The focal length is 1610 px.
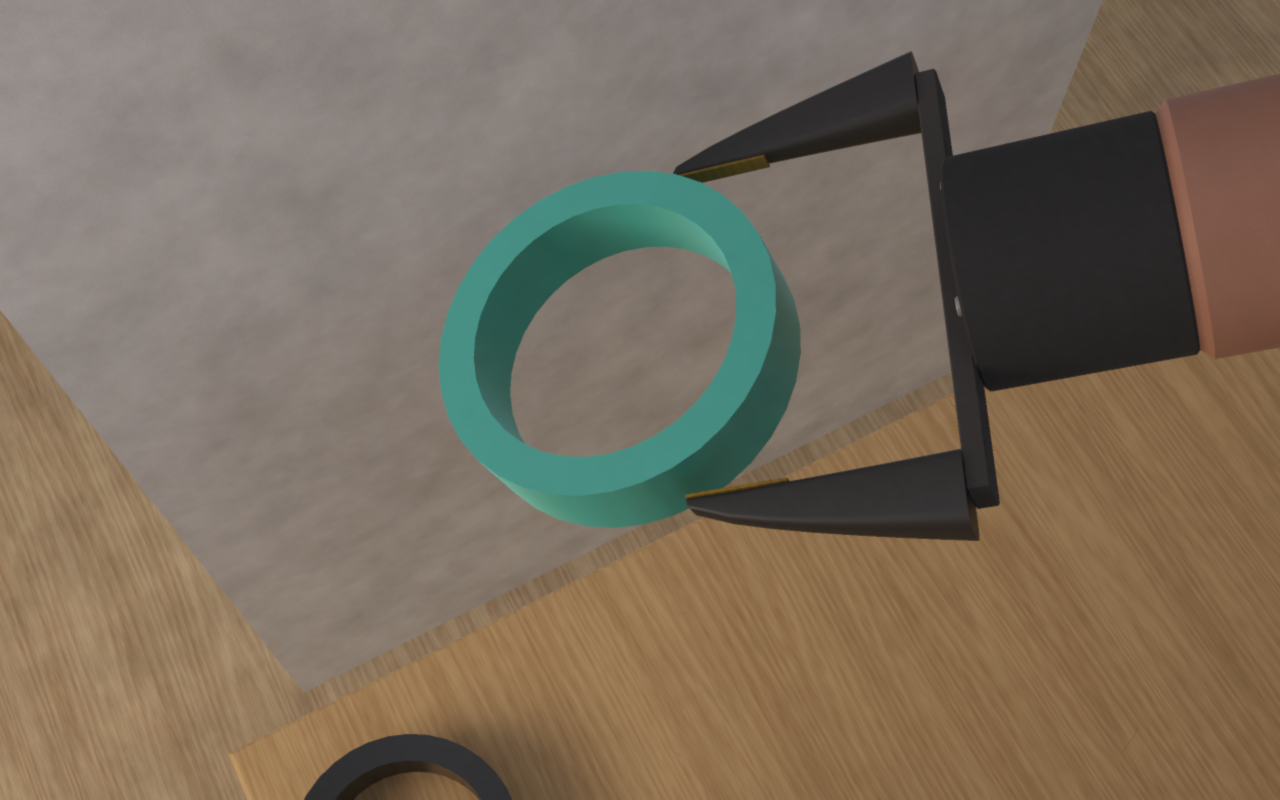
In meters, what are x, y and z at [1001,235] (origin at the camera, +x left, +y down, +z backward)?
(-0.086, -0.039, -0.380)

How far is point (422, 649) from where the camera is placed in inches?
55.72

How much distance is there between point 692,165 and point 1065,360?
0.12 metres

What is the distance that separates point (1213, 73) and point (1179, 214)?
1410 millimetres

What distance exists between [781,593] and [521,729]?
0.443 ft

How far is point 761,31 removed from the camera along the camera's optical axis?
0.86 m

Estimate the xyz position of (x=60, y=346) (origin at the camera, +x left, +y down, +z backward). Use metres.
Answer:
(0.287, -0.026, -0.795)

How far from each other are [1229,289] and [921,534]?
3.57 inches

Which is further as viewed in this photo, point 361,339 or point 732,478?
point 361,339

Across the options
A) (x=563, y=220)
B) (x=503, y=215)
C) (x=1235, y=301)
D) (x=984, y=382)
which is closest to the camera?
(x=1235, y=301)

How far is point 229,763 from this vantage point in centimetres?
137.5

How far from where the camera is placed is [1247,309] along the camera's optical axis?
1.214 feet

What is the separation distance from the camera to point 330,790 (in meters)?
0.69

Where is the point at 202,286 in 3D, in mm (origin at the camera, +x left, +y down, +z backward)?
(221, -57, -811)

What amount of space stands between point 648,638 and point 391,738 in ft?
0.41

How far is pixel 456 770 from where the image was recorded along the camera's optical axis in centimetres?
69.2

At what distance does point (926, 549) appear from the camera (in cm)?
75.7

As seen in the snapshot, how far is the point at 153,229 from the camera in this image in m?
0.75

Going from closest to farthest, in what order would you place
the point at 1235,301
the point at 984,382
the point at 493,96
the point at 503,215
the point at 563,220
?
the point at 1235,301 < the point at 984,382 < the point at 563,220 < the point at 493,96 < the point at 503,215

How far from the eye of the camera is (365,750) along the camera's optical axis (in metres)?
0.69

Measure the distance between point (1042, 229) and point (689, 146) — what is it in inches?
22.28

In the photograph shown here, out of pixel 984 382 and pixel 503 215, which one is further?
pixel 503 215
